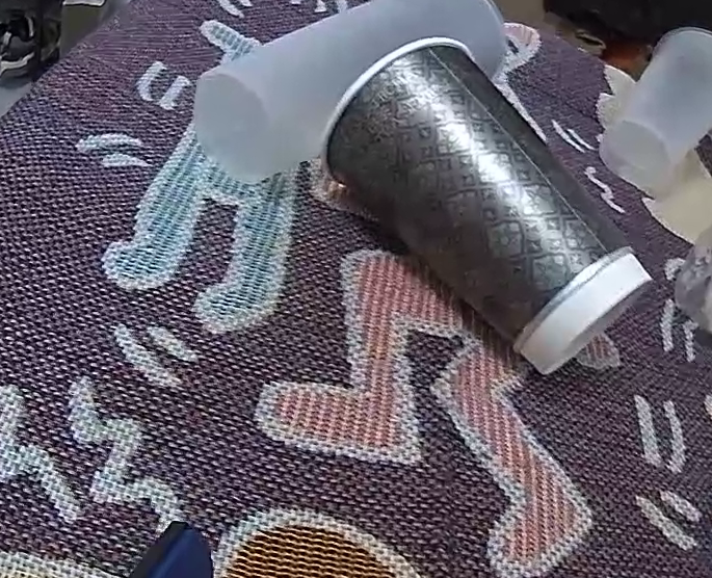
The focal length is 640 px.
camera to the surface at x=404, y=563 distance pls
A rough figure will do.
Answer:
The surface at x=404, y=563 lies at roughly 18 cm from the camera.
How much is the distance from the surface at x=235, y=565 to the dark patterned tumbler seen at x=473, y=189? A rough figure will do.
Answer:
The surface at x=235, y=565 and the dark patterned tumbler seen at x=473, y=189 are 16 cm apart.
Farther one, the surface at x=235, y=565 or the dark patterned tumbler seen at x=473, y=189?
Answer:
From the camera's viewpoint, the farther of the surface at x=235, y=565 and the dark patterned tumbler seen at x=473, y=189 is the dark patterned tumbler seen at x=473, y=189.
Is the surface at x=124, y=216 less than 10 cm from the camera? Return a boolean.
Answer:
false
The surface at x=54, y=201: less than 60 cm from camera? Return a boolean.
Answer:
true
